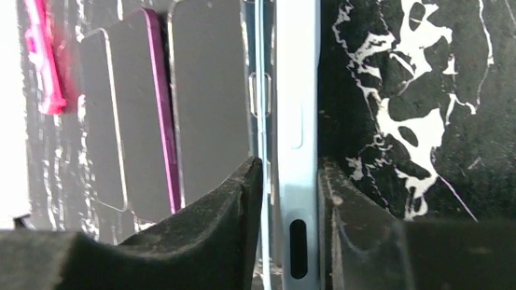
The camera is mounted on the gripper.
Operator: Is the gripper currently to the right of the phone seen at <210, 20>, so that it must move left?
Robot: Yes
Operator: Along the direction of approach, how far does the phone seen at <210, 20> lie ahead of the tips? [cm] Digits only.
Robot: 9.5
